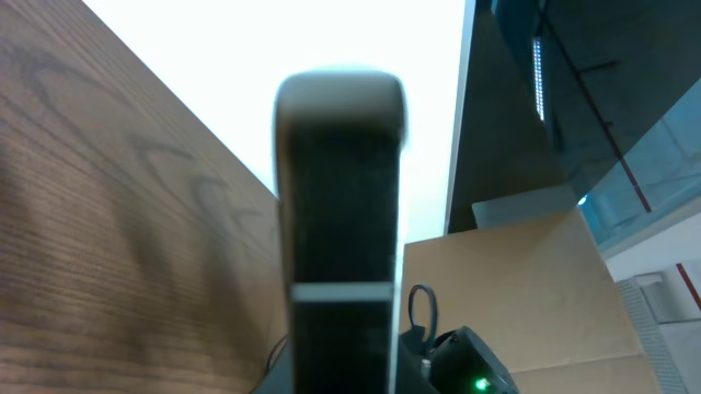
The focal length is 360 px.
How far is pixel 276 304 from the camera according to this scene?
629 mm

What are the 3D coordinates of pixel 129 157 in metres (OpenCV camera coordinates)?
(-0.217, -0.040, 0.343)

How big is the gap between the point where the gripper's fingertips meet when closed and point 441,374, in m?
0.217

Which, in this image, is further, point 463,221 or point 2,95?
point 463,221

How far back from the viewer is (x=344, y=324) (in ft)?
0.170

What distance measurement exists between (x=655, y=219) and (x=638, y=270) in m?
1.043

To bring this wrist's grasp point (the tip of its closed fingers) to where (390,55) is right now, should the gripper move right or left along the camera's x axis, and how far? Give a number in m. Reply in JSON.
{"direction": "right", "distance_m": 0.045}

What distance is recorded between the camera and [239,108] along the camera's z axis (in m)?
0.477

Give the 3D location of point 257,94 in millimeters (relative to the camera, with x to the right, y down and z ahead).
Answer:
(-122, -132, 454)

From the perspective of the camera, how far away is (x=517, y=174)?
1.157 m

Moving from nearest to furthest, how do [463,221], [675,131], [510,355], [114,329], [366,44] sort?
[114,329] → [366,44] → [510,355] → [463,221] → [675,131]

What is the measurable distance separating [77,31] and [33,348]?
260 mm

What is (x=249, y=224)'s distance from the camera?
0.584 metres

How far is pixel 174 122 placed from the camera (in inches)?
17.07

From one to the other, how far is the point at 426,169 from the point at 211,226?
1.436ft

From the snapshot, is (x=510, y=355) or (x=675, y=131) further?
(x=675, y=131)

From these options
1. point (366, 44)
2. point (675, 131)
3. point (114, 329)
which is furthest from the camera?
point (675, 131)

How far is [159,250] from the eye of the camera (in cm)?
35.7

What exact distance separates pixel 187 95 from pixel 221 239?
0.634 feet

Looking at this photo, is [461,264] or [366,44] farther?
[461,264]

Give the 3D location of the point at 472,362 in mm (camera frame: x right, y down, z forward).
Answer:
(92, 128, 274)

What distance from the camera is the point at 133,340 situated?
300mm

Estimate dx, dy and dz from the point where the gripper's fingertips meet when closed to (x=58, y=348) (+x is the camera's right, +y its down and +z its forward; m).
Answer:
(-0.198, 0.068, 0.143)

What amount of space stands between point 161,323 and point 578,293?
1.069 metres

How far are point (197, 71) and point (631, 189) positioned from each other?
135.61 inches

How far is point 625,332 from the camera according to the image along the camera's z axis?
3.108 ft

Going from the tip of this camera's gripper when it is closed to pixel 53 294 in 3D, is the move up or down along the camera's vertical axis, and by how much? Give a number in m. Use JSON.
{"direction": "down", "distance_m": 0.033}
